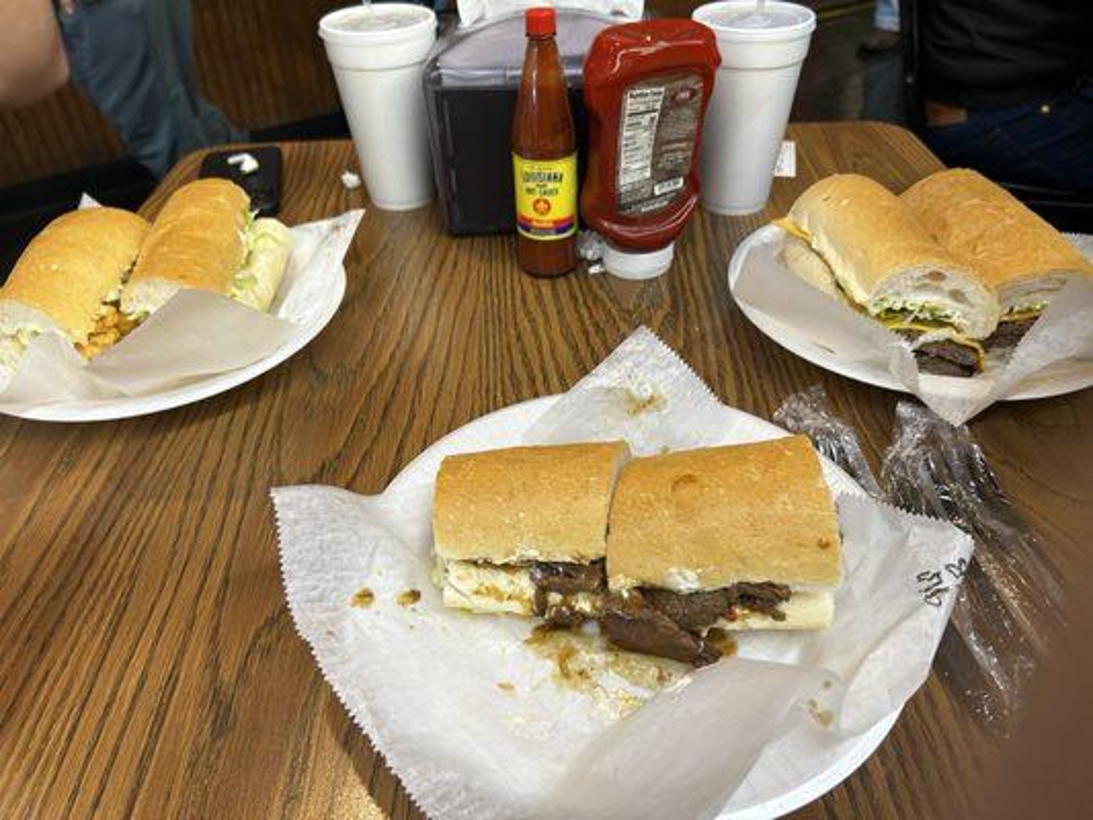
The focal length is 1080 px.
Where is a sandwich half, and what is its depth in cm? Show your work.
Pixel: (720, 548)
Edge pixels: (603, 601), (831, 499)
Apparent span = sqrt((831 - 603)^2 + (601 - 499)^2) = 250 px
True span: about 10.9 cm
Distance = focal length * true span / apparent span = 1080 * 10.9 / 250 = 47.1 cm
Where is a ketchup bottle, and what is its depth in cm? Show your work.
Pixel: (644, 138)
Edge pixels: (630, 277), (659, 21)
Apparent span = sqrt((659 - 630)^2 + (277 - 21)^2) = 258 px
True span: about 15.7 cm
Distance = focal length * true span / apparent span = 1080 * 15.7 / 258 = 65.7 cm
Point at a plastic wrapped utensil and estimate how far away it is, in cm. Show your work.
Pixel: (997, 562)
Edge pixels: (817, 386), (1030, 673)
Apparent span = sqrt((1030 - 817)^2 + (673 - 386)^2) = 357 px
True span: about 15.9 cm
Distance = focal length * true span / apparent span = 1080 * 15.9 / 357 = 48.1 cm
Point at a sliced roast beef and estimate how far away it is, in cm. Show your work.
Pixel: (651, 632)
Edge pixels: (603, 609), (714, 661)
Apparent span = sqrt((714 - 603)^2 + (661 - 609)^2) = 123 px
True span: about 5.3 cm
Distance = focal length * true span / apparent span = 1080 * 5.3 / 123 = 46.5 cm
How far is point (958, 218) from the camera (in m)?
0.67
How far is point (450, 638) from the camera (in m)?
0.47
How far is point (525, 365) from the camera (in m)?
0.64
